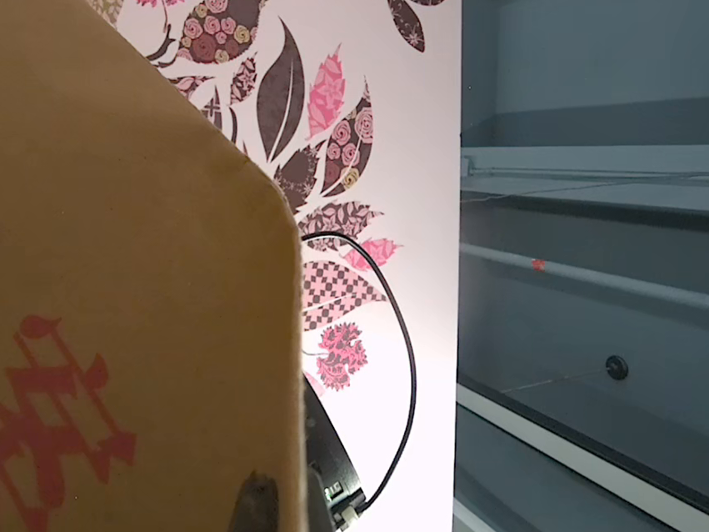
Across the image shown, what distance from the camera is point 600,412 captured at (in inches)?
122.00

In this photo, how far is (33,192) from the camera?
0.123 metres

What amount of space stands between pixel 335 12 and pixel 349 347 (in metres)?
0.423

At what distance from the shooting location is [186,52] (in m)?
0.615

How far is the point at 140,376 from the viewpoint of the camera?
10.7 cm

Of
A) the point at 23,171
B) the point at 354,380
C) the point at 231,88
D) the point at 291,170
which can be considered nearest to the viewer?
the point at 23,171

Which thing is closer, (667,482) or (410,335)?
(410,335)

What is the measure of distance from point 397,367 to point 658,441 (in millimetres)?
2475

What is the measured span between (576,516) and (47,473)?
3045 millimetres

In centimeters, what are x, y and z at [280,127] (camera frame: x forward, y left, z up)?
(69.5, 9.8, 16.8)

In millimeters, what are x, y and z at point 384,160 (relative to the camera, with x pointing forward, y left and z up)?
(785, -37, 141)

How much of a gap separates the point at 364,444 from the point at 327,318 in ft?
0.599

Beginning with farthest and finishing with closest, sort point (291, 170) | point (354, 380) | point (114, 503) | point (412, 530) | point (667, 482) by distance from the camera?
point (667, 482)
point (412, 530)
point (354, 380)
point (291, 170)
point (114, 503)

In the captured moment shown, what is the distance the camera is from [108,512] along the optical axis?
9.6cm

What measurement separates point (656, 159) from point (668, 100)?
19.92 inches

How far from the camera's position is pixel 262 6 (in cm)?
65.9

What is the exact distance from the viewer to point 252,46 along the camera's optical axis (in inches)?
25.96

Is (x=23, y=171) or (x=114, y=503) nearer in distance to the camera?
(x=114, y=503)

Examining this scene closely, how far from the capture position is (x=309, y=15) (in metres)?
0.696

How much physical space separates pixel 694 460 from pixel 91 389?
122.79 inches

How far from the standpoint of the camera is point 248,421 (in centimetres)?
10.5

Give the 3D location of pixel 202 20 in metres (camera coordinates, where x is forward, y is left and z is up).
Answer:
(0.620, 0.182, 0.275)

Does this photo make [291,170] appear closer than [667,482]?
Yes
